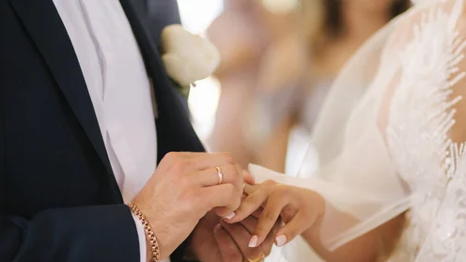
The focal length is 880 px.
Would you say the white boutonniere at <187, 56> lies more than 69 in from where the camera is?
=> no
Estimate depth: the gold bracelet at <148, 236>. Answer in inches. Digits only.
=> 31.6
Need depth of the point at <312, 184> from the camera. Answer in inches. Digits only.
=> 41.4
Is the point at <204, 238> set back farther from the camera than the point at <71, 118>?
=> yes
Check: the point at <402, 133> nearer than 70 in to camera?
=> yes
